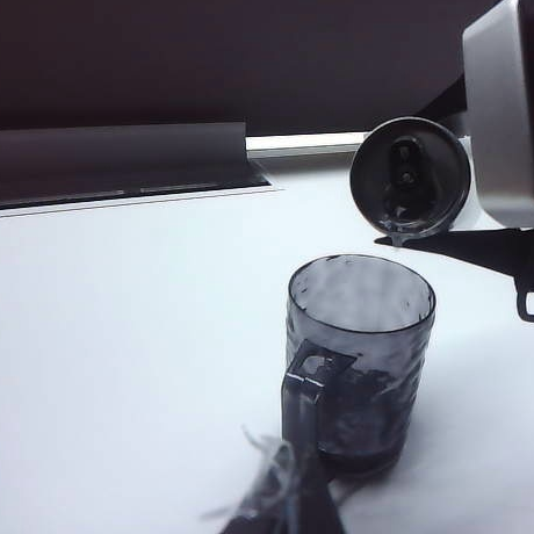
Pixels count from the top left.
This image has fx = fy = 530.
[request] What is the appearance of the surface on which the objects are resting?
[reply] A plain white surface
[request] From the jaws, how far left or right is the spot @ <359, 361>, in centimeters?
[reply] 1.4 to the right
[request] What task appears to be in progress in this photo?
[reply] Liquid appears to be being poured from a can into a mug.
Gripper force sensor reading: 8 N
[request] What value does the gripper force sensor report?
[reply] The gripper force sensor reports 8 N.
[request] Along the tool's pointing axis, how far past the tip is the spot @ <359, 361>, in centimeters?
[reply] 12.5
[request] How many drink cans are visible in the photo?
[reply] One can
